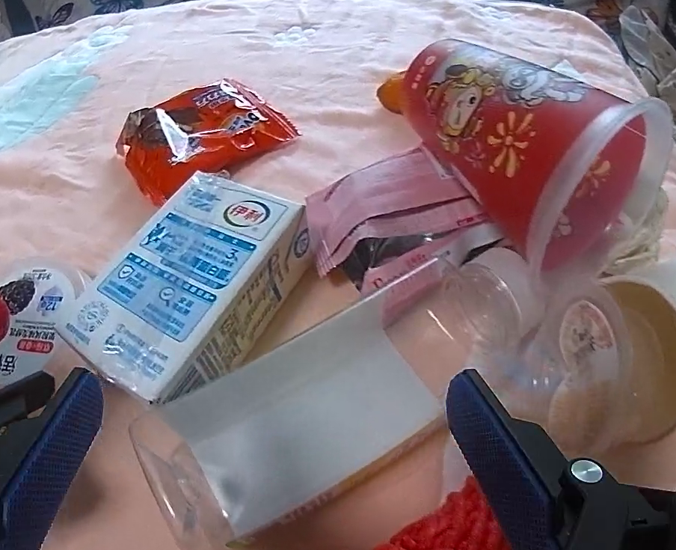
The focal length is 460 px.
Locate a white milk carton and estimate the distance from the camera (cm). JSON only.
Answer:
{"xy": [197, 274], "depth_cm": 17.9}

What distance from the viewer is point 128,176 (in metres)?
0.282

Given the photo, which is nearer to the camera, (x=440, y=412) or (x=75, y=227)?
(x=440, y=412)

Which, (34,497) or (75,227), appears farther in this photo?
(75,227)

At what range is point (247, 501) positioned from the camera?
0.162 m

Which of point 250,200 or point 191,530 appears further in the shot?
point 250,200

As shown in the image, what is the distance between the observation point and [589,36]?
38.1cm

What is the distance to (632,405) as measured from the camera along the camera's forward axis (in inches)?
5.10

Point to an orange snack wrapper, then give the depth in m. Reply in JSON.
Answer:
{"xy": [204, 135], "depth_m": 0.275}

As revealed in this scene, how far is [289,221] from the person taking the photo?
0.633 feet

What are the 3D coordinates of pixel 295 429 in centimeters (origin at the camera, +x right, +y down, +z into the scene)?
(-1.6, 6.3, 18.1)

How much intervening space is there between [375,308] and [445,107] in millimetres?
90

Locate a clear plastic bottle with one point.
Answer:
(271, 438)

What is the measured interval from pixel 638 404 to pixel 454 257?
0.110m

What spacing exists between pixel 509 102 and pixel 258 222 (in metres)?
0.114

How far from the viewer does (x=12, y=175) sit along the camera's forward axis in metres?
0.305

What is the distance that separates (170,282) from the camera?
6.97 inches

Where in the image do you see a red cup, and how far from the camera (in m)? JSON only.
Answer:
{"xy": [541, 154], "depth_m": 0.142}

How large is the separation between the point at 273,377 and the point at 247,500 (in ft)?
0.182

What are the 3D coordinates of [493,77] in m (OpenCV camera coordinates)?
(0.065, -0.078, 0.167)

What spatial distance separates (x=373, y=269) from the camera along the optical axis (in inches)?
8.02
